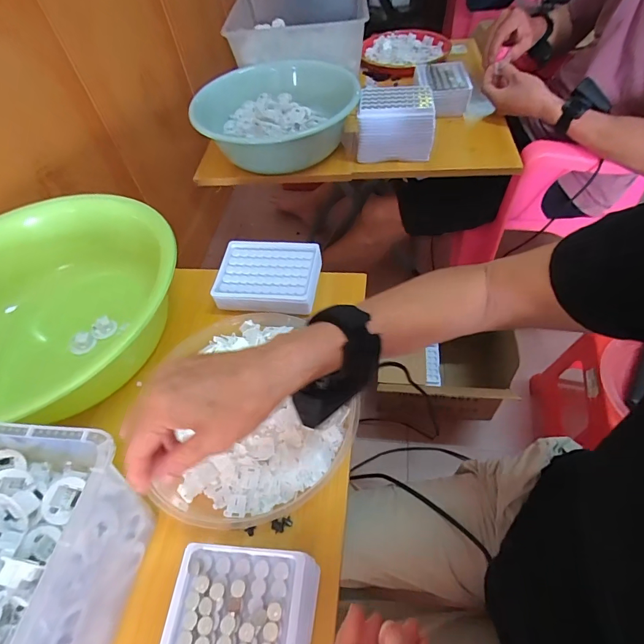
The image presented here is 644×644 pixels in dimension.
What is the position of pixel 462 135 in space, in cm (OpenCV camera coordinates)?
(27.5, -36.5, 76.9)

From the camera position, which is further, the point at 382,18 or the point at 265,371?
the point at 382,18

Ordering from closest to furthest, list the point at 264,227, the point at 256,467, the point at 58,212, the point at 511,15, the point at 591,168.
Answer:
the point at 256,467 → the point at 58,212 → the point at 591,168 → the point at 511,15 → the point at 264,227

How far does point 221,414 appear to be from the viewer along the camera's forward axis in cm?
24.7

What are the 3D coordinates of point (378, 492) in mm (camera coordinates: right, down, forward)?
(67, 198, 462)

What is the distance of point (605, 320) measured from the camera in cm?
27.5

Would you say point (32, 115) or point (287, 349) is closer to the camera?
point (287, 349)

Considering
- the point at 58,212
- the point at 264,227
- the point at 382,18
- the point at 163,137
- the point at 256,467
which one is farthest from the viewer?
the point at 382,18

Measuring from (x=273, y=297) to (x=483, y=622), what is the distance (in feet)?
1.442

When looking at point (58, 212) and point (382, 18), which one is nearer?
point (58, 212)

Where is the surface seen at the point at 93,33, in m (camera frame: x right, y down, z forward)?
(-0.529, -0.670, 0.938)

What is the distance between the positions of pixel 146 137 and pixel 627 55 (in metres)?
1.205

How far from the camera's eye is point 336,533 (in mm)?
430

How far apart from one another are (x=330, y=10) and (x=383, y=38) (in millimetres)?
138

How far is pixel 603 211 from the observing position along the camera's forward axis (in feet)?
2.673

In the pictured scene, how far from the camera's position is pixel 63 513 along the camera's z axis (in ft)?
1.017

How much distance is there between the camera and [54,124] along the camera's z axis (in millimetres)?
740

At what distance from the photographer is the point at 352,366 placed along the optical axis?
28.9 cm

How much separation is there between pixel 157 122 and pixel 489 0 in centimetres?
167.9

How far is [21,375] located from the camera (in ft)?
1.756

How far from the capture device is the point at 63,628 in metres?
0.274

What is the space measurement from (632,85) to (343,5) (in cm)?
61.9

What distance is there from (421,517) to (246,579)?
0.212 metres
